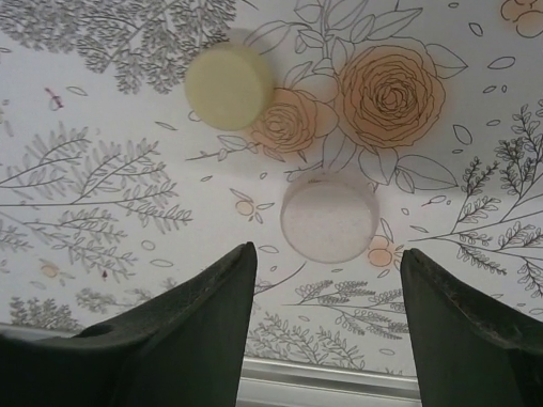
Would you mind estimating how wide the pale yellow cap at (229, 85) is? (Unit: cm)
2.9 cm
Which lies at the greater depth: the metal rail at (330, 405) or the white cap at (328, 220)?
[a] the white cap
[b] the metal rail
b
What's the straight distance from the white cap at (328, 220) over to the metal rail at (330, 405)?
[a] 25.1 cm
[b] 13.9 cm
b
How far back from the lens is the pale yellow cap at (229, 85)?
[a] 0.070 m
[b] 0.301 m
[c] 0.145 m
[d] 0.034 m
c
